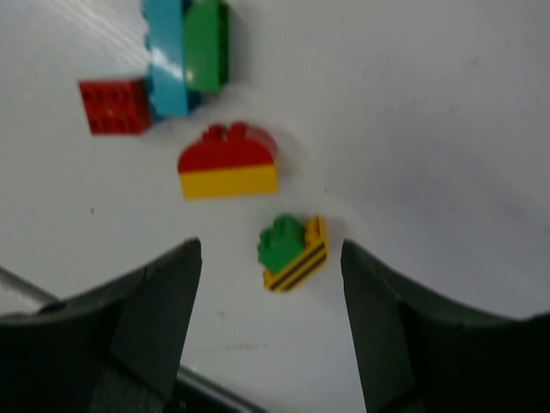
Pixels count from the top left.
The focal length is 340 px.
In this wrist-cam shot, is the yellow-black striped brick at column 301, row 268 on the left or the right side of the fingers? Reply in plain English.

Going by the photo, right.

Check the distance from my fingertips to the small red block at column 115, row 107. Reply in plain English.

Roughly 0.129 m.

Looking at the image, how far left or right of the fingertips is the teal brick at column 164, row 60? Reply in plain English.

Looks like 0.060 m left.

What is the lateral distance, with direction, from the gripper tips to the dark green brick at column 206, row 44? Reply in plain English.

Maybe 0.036 m left.

